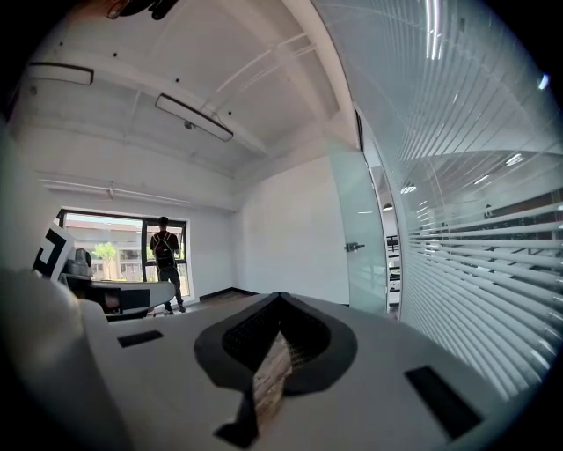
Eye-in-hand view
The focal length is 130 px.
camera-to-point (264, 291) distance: 2.57 m
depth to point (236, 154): 2.83 m
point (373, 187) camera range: 1.60 m
